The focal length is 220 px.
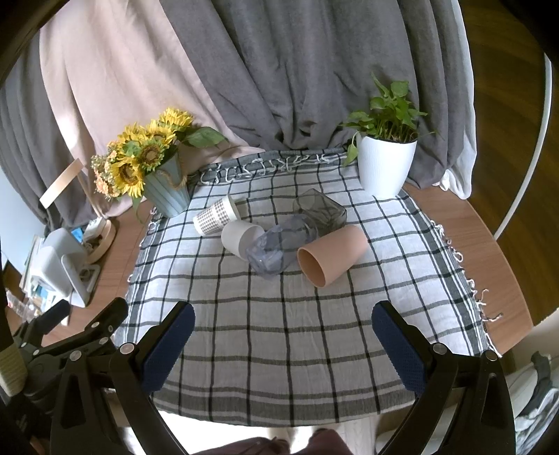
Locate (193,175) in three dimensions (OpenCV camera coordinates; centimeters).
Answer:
(-27.2, -19.7, 59.7)

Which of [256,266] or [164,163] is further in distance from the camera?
[164,163]

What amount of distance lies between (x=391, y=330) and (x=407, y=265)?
315 millimetres

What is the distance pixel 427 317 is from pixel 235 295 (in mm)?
328

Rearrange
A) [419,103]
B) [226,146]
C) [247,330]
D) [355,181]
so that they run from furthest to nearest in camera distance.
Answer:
[226,146]
[355,181]
[419,103]
[247,330]

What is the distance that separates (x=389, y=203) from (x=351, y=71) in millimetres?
349

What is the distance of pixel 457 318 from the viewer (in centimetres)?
25.5

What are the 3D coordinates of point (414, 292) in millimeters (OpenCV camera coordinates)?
(223, 89, 308)

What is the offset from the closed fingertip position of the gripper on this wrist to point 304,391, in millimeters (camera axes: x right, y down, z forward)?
(29, 170, 113)

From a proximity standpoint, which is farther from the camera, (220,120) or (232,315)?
(220,120)

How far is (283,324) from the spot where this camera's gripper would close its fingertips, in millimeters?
208

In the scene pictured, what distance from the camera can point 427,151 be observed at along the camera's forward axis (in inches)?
16.68

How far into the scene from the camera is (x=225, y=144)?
0.564m

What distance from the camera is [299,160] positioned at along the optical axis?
0.577 meters

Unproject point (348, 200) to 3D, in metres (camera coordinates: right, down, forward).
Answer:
(0.150, -0.090, 0.474)

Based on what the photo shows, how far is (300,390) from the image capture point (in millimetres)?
244

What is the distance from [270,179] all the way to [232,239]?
0.858 ft

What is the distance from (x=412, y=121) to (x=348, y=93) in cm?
21.3

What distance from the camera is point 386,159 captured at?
382 millimetres

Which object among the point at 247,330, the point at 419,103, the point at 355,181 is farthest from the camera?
the point at 355,181

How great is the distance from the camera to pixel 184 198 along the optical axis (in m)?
0.535

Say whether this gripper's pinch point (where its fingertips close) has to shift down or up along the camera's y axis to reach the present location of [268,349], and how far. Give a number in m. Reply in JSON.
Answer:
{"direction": "down", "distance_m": 0.126}

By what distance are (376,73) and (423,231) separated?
382 millimetres

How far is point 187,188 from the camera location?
58.4 centimetres

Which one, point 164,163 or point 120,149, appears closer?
point 120,149

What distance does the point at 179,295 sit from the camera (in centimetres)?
37.3

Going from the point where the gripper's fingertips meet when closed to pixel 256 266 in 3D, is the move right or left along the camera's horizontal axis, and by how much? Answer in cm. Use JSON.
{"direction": "left", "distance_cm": 4.4}
